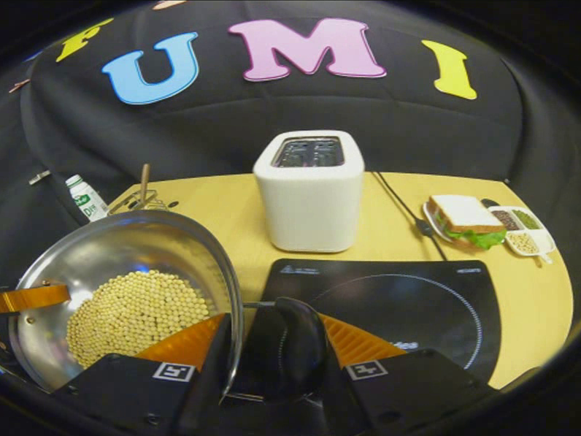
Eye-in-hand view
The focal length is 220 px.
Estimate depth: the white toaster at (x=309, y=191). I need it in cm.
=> Around 23.9 cm.
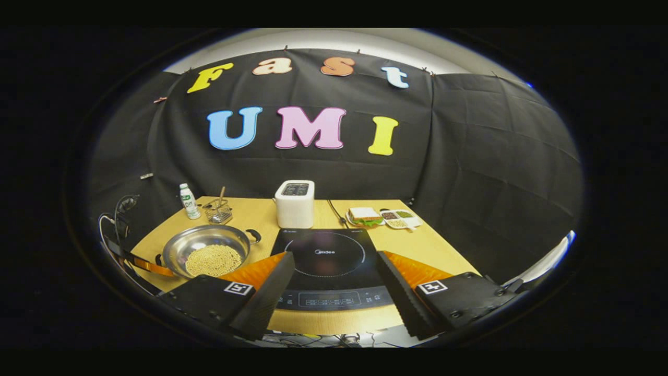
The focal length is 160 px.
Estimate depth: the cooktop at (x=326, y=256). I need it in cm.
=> Around 37.7 cm.
